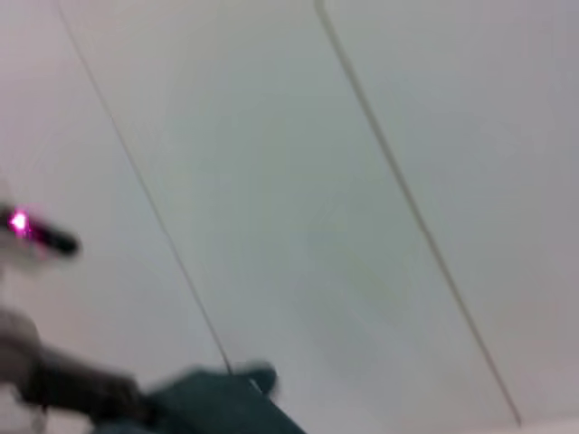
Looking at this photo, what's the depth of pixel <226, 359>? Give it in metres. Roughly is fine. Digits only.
0.73
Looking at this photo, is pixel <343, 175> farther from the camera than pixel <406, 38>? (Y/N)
Y
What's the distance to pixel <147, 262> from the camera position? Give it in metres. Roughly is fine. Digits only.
0.78
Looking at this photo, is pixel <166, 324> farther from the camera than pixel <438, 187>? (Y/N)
Y
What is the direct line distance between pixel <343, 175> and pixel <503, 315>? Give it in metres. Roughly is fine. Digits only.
0.19
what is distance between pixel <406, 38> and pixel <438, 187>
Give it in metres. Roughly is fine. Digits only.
0.13
